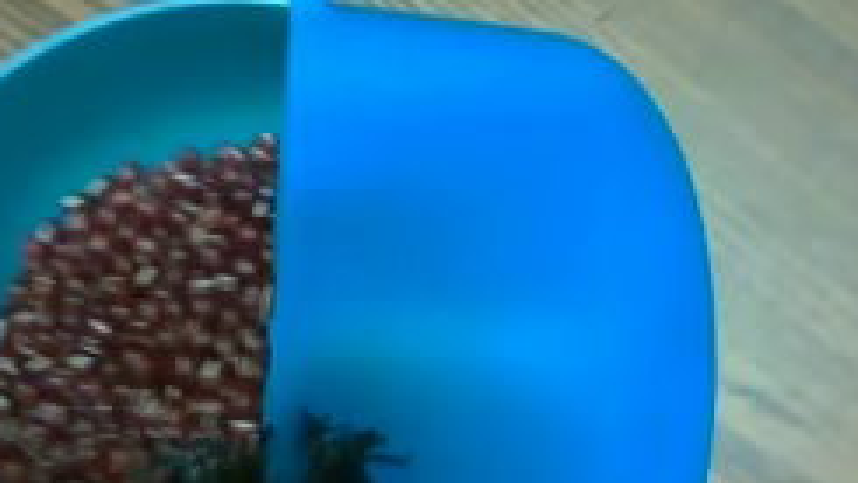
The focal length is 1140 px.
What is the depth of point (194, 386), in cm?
26.2
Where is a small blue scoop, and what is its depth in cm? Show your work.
Location: (492, 330)
Endpoints: (274, 328), (711, 353)
Apparent span = √((711 - 274)² + (353 - 328)²) = 438 px
True span ≈ 4.1 cm
Depth = focal length × true span / apparent span = 1140 × 4.1 / 438 = 10.7 cm
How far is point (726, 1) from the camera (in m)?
0.337
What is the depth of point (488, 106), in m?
0.110
